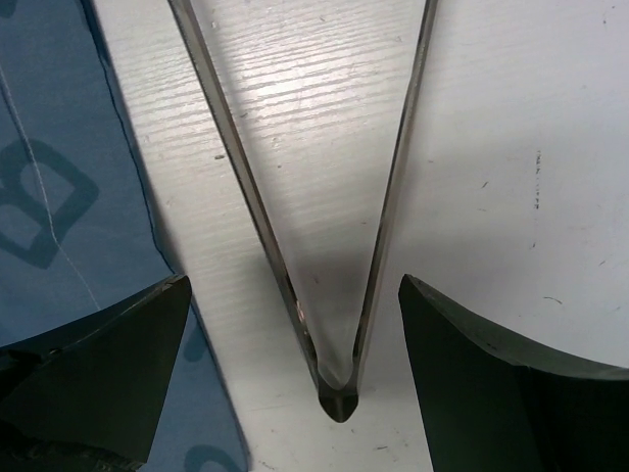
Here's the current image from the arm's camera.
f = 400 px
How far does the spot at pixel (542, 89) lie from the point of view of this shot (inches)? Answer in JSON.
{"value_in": 7}
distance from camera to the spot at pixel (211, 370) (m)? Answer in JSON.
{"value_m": 0.21}
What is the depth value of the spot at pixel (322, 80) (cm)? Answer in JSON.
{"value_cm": 17}
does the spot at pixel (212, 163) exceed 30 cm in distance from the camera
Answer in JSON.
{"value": false}
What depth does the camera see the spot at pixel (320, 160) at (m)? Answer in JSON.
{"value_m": 0.18}
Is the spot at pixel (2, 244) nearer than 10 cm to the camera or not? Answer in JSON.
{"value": false}
